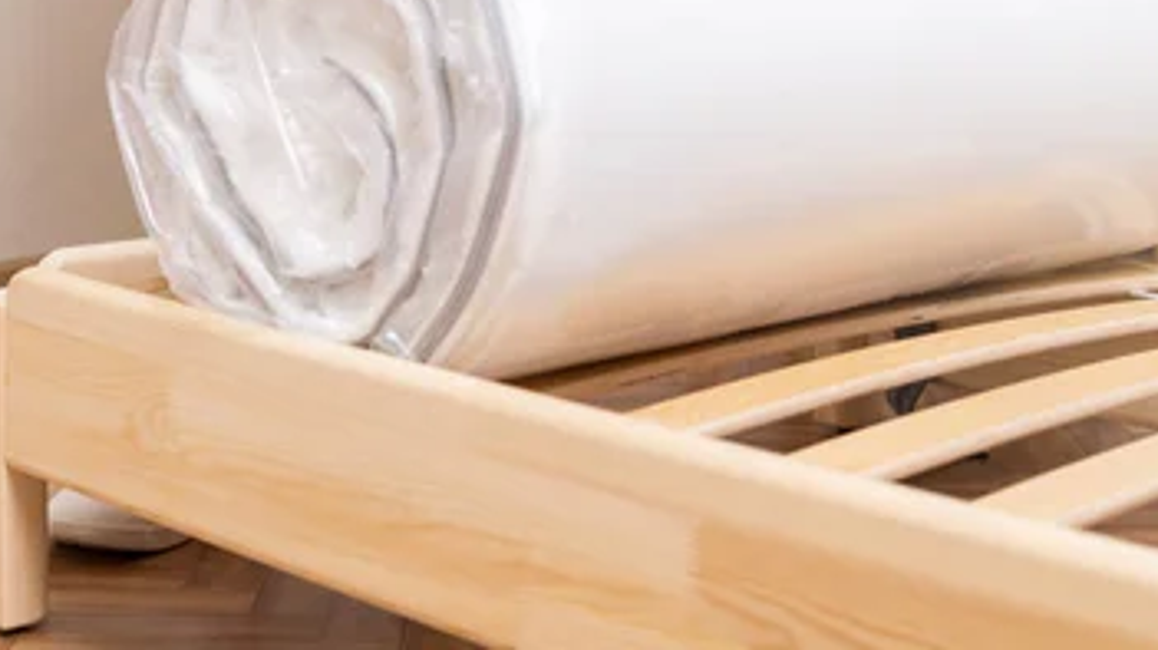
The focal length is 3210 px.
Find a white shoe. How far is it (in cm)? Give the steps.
Position in the image: (103, 526)
Opposite edges: (47, 509), (183, 542)
Span in the image = √((183 - 47)² + (542 - 509)²) = 140 px
Physical span ≈ 11.0 cm
Distance = focal length × physical span / span in the image = 3210 × 11.0 / 140 = 252.2 cm
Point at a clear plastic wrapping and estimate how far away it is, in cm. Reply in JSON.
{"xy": [654, 77], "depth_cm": 215.2}
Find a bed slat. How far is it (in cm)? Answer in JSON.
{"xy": [1100, 394], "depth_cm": 223.6}
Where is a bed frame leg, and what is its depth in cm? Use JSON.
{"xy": [4, 496], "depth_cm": 234.1}
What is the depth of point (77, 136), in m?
3.70
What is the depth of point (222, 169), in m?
2.32
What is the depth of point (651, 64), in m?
2.15
